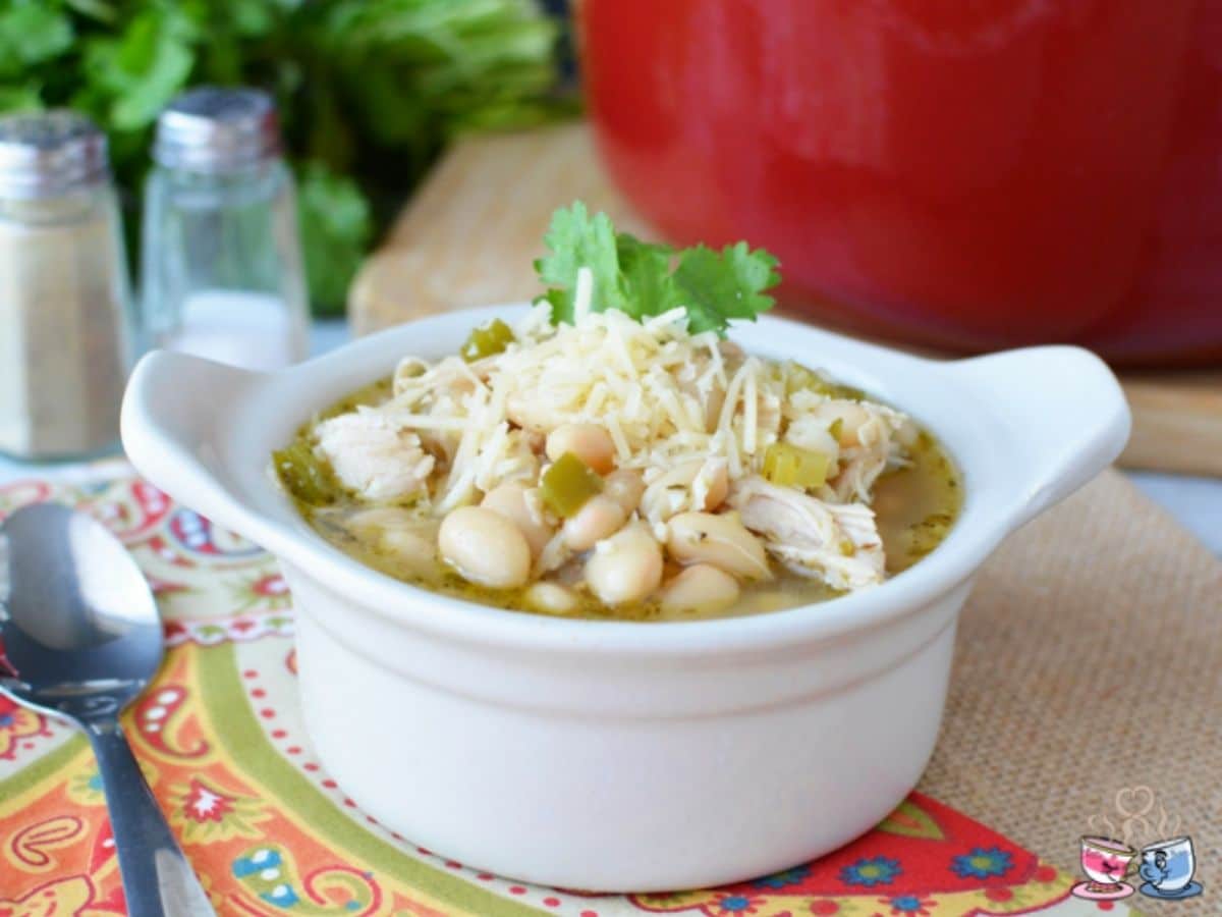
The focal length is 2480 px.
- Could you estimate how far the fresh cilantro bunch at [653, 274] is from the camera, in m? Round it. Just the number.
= 0.47
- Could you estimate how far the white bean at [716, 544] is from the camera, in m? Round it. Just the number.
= 0.43
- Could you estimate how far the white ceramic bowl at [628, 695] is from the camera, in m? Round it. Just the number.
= 0.41
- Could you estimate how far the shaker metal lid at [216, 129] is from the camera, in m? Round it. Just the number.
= 0.62
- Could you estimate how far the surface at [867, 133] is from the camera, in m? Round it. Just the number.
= 0.57
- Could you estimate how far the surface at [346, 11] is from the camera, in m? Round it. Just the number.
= 0.75
